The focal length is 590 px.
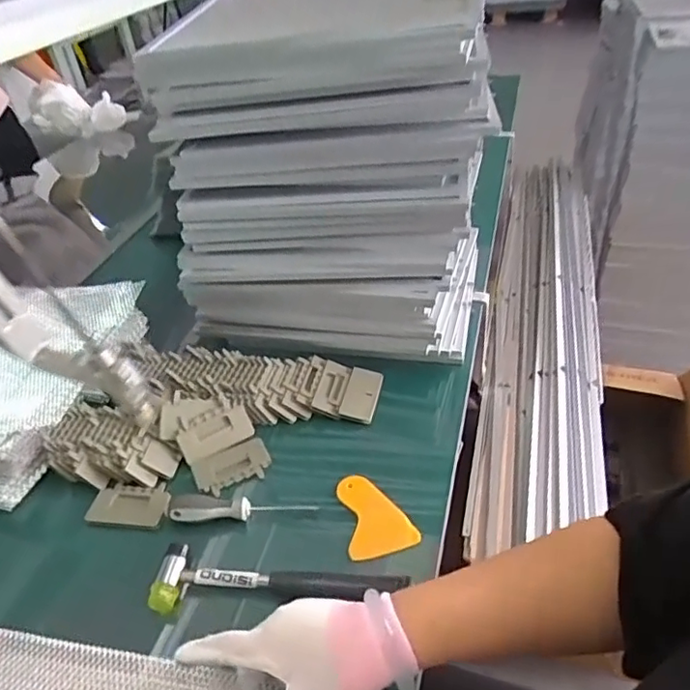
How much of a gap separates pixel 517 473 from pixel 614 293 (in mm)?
771

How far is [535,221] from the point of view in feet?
4.131

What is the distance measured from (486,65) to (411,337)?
1.036ft

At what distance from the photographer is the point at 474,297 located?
866 mm

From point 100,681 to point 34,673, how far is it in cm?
5.8

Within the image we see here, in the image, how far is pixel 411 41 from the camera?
1.707ft

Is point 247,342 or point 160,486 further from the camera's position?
point 247,342

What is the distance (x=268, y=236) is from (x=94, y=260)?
123.7 cm

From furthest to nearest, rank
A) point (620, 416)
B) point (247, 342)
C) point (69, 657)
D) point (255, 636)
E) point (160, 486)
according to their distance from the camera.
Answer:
point (620, 416) → point (247, 342) → point (160, 486) → point (69, 657) → point (255, 636)

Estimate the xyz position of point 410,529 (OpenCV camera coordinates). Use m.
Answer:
(0.065, 0.184, 0.584)

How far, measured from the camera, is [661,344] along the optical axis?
1.527 meters

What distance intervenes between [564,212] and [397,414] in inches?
30.07

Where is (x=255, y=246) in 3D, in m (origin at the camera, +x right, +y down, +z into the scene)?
(-0.107, -0.118, 0.704)

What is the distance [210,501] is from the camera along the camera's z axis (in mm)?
612

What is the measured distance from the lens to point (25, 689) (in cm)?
46.7

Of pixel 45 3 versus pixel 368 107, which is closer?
pixel 368 107

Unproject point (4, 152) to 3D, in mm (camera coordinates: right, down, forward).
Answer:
(-968, -548, 1663)

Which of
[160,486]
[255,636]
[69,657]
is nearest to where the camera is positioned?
[255,636]

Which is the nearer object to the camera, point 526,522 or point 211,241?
point 211,241

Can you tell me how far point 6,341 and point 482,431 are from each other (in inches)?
30.64

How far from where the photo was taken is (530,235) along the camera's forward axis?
1.242m

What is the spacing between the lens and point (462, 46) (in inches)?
20.53

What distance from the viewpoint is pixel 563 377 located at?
0.940 meters
